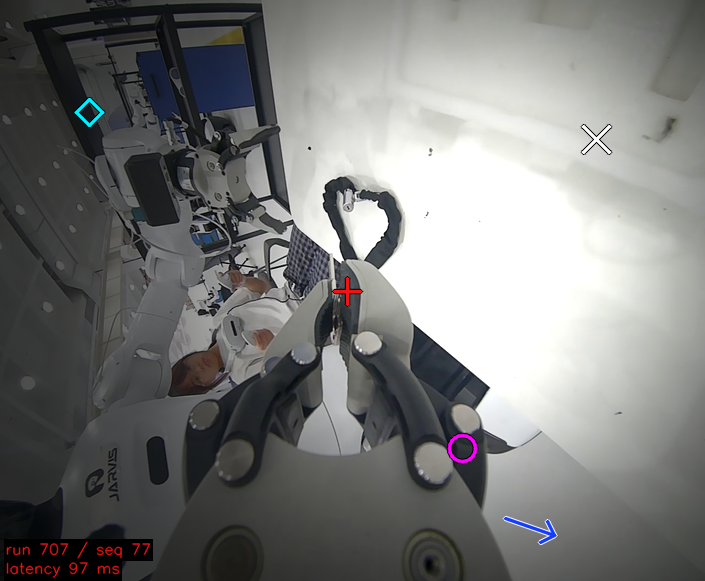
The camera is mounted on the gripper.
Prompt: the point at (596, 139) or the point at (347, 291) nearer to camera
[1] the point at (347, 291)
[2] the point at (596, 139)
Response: [1]

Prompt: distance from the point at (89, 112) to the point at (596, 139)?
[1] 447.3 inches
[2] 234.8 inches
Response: [2]

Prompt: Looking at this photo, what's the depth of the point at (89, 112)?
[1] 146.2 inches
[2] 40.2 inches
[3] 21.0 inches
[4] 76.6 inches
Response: [1]

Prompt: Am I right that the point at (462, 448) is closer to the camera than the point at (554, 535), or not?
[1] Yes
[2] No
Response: [1]

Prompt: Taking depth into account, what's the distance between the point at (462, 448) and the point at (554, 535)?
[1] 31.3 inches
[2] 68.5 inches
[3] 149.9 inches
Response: [2]

